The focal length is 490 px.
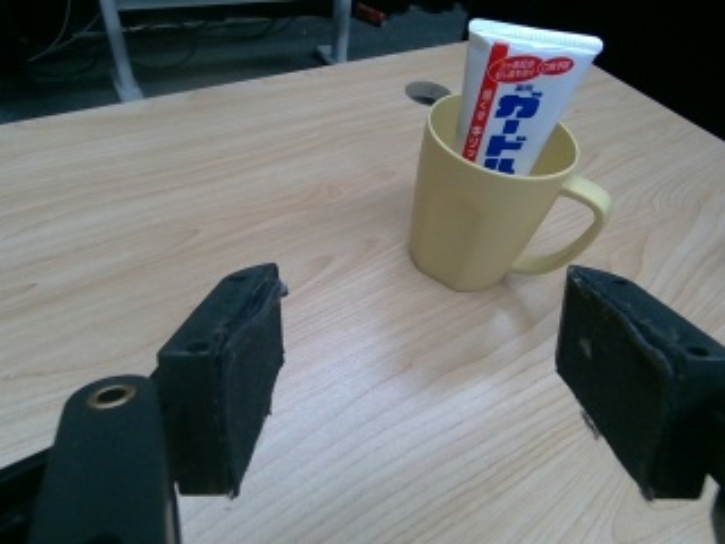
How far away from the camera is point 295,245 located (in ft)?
1.105

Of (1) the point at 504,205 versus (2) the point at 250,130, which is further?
(2) the point at 250,130

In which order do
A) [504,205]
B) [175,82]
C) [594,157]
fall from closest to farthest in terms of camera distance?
1. [504,205]
2. [594,157]
3. [175,82]

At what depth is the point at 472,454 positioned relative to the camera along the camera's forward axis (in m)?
0.253

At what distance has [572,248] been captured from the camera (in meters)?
0.290

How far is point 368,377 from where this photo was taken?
276 millimetres

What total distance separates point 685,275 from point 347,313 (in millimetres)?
260

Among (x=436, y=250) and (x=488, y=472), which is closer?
(x=488, y=472)

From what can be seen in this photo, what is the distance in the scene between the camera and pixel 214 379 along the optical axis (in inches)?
2.72

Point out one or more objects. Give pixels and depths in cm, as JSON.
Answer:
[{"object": "mug", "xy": [488, 198], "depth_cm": 25.8}]

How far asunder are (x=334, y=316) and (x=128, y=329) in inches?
4.60

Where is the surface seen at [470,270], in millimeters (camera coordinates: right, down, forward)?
(67, -1, 307)

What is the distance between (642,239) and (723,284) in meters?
0.065

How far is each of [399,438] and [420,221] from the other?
131mm

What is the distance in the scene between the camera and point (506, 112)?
9.59 inches

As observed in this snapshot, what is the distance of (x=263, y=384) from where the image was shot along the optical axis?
0.088 metres

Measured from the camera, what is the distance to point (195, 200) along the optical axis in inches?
13.95

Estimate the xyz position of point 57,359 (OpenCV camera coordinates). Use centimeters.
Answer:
(-16.1, 4.6, 26.2)
